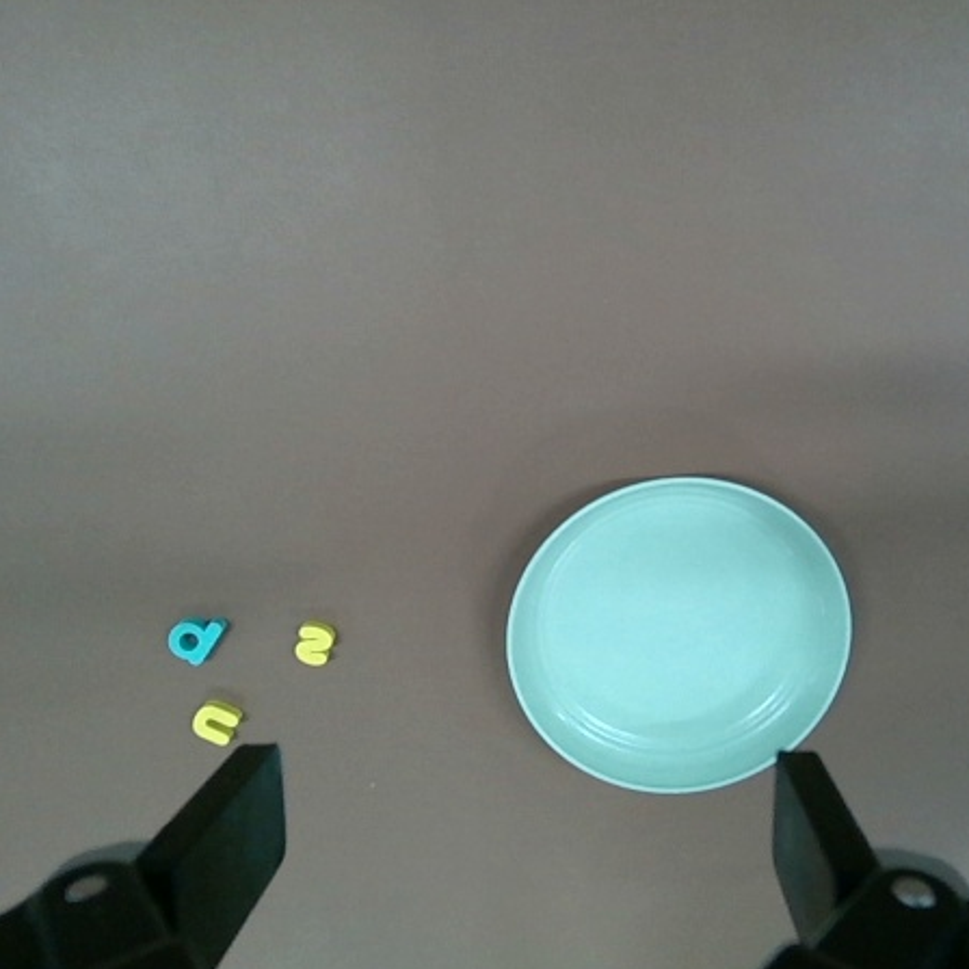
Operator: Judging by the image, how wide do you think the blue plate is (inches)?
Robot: About 7.7 inches
